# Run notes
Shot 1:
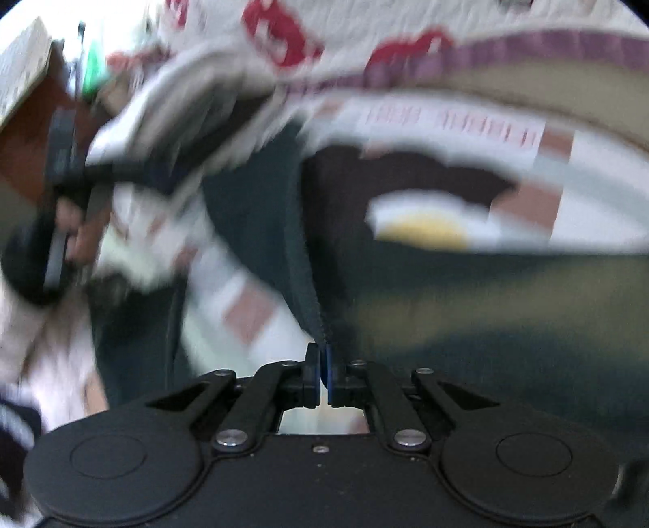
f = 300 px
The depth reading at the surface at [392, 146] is 15 inches.
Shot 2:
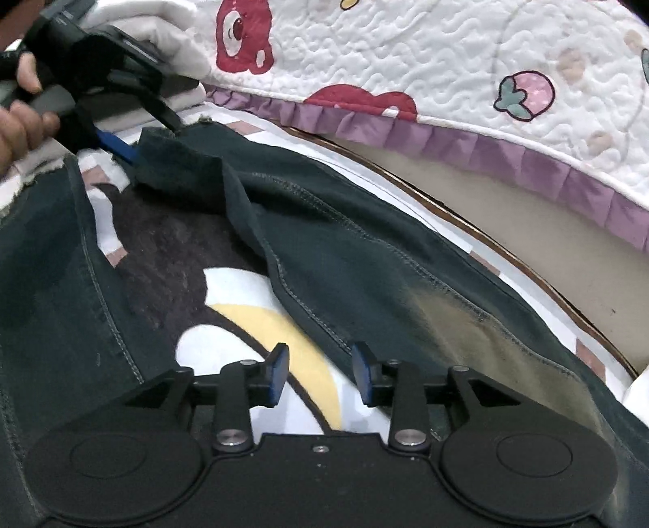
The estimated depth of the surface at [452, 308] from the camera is 10 inches.
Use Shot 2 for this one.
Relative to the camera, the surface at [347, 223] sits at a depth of 11 inches.
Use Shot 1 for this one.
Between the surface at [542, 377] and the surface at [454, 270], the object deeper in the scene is the surface at [454, 270].
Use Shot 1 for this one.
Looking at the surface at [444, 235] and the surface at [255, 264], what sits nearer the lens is the surface at [444, 235].
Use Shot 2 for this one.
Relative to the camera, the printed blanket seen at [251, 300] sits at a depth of 9 inches.
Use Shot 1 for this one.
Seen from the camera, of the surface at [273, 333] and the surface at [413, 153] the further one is the surface at [413, 153].
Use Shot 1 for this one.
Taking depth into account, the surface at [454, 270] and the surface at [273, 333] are 7 inches apart.
